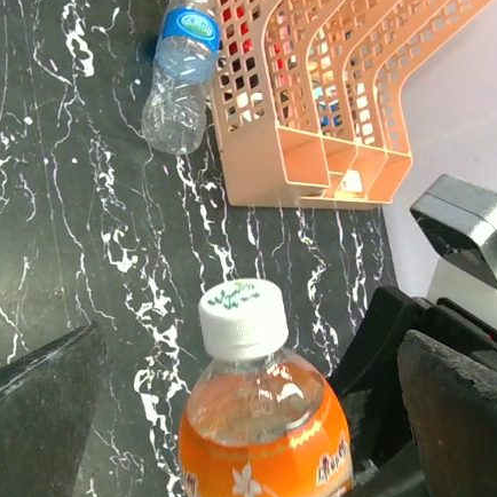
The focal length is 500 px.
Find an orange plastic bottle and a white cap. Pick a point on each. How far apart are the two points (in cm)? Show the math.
Orange plastic bottle: at (266, 459), depth ≈ 17.1 cm
White cap: at (242, 306), depth ≈ 16.9 cm
Difference across the image ≈ 5.4 cm
Depth difference = 17.1 - 16.9 = 0.2 cm
Straight-line distance = √(difference across the image² + depth difference²) = √(5.4² + 0.2²) = 5.4 cm
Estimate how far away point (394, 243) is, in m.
0.864
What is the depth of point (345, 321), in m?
0.711
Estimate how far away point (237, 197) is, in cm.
57.7
